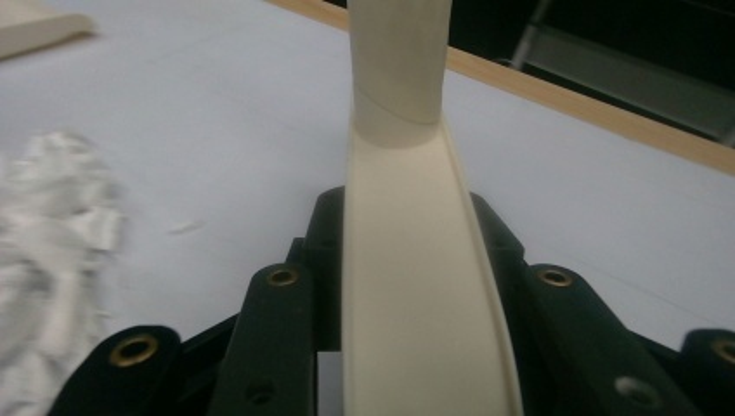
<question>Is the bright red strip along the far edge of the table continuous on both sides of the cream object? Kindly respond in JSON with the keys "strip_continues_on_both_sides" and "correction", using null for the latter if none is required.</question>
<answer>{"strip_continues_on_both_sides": true, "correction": "The strip along the far edge of the table is a light wood colour, not bright red."}</answer>
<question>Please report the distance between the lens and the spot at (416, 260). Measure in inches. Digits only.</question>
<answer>3.0</answer>
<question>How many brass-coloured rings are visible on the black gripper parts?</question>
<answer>There are four brass-coloured rings visible on the black gripper parts.</answer>
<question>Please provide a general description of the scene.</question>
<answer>A black gripper is positioned over a pale tabletop, with a long cream-coloured object between its jaws. A crumpled white pile lies to the left, and part of another cream-coloured item appears in the upper left corner. The area beyond the table is dark.</answer>
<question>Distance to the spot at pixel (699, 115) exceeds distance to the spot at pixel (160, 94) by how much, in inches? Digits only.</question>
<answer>41.9</answer>
